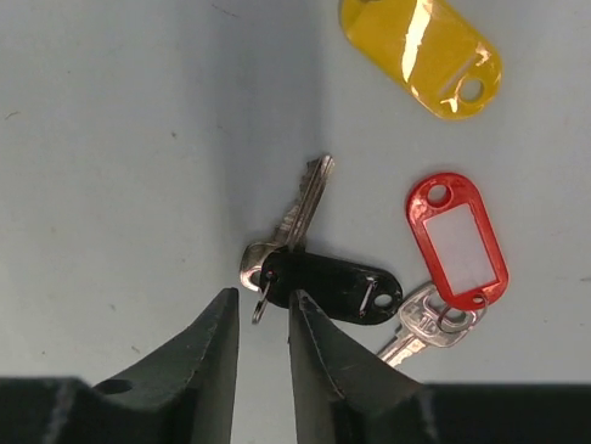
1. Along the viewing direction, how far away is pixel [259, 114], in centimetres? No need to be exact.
14 centimetres
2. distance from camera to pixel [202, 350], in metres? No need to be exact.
0.09 metres
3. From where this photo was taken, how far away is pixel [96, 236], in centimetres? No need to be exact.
16 centimetres
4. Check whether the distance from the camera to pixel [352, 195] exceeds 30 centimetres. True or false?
False
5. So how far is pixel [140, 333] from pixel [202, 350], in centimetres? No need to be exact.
10 centimetres
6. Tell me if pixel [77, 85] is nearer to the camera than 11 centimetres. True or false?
False
